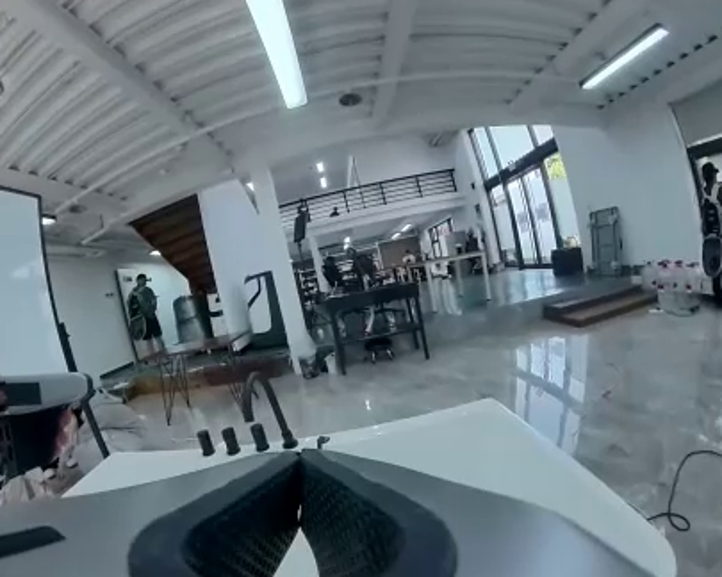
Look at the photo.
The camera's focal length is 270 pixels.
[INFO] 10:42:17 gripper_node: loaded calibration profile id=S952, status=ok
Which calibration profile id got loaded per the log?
The loaded calibration profile id is S952.

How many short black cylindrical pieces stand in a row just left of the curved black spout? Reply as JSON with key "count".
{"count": 3}

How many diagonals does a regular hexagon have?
Nine diagonals

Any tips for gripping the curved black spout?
Approach it from the side and close gently around the neck, without pulling on it, since it looks fixed at its base.

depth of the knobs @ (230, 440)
roughly 0.71 metres

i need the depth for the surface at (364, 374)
roughly 2.80 metres

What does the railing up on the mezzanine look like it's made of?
It looks like dark-painted metal.

